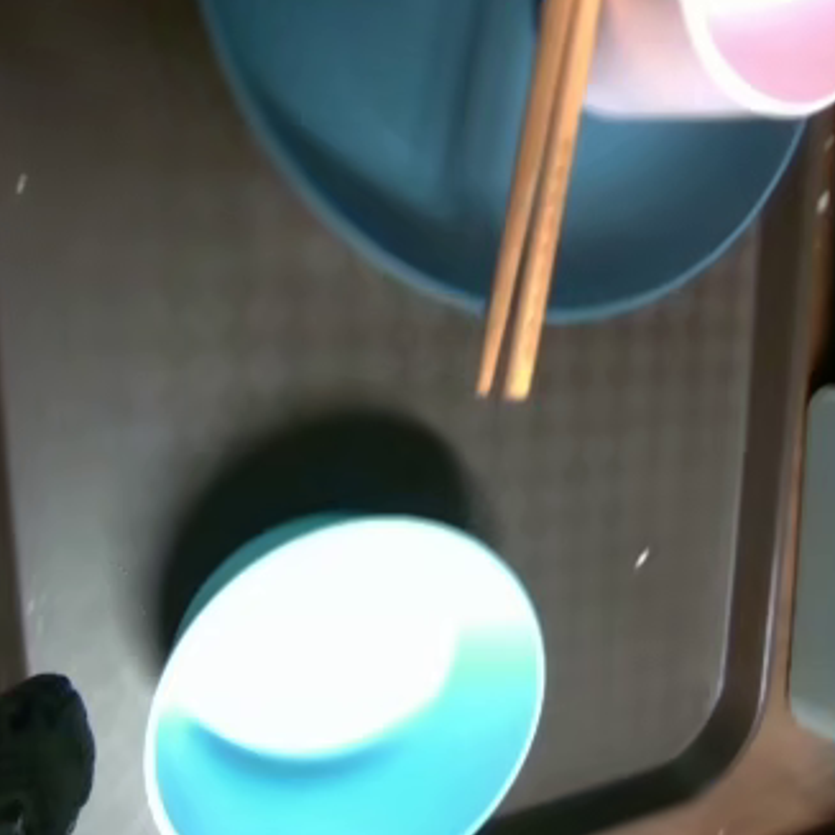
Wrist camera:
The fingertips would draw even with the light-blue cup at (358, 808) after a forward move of 11.9 cm.
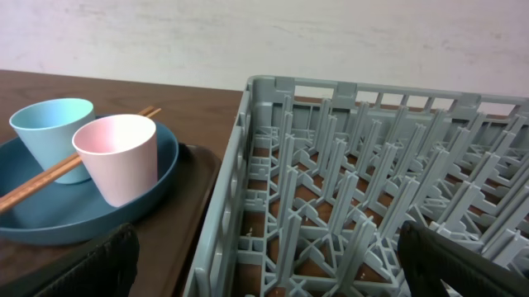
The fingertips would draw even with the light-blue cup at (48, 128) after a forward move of 17.5 cm.
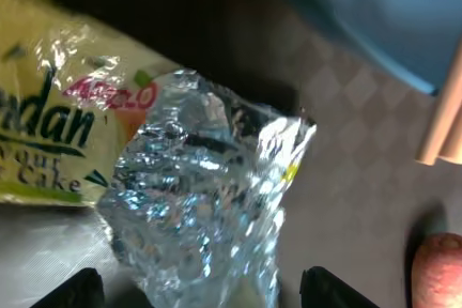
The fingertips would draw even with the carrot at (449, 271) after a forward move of 4.3 cm.
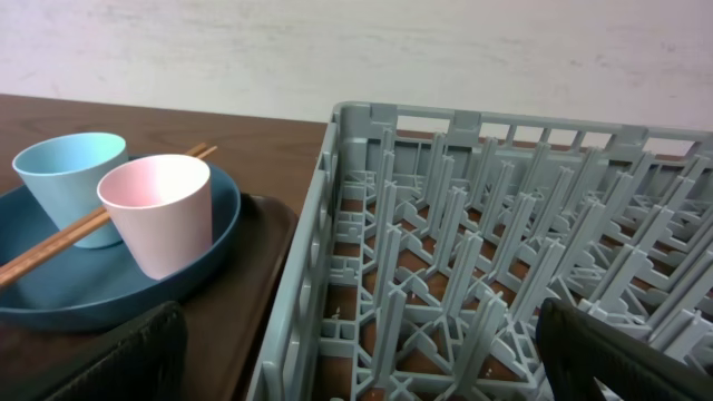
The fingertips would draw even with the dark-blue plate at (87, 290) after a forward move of 15.3 cm.
